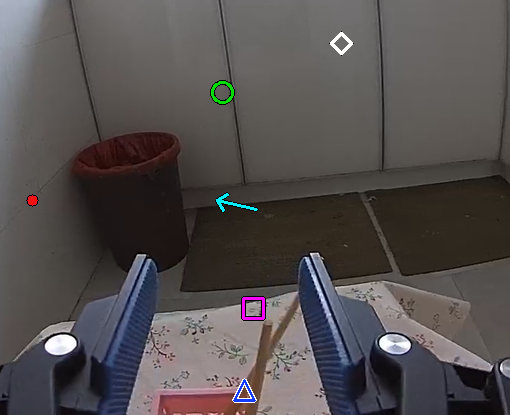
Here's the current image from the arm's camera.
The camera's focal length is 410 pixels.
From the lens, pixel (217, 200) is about 48.8 inches away.
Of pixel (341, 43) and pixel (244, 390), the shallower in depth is pixel (244, 390).
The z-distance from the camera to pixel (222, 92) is 41.4 inches.
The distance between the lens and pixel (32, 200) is 30.5 inches.
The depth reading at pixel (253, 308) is 19.1 inches.
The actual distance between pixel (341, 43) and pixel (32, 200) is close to 32.5 inches.
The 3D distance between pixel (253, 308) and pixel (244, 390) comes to 7.8 inches.
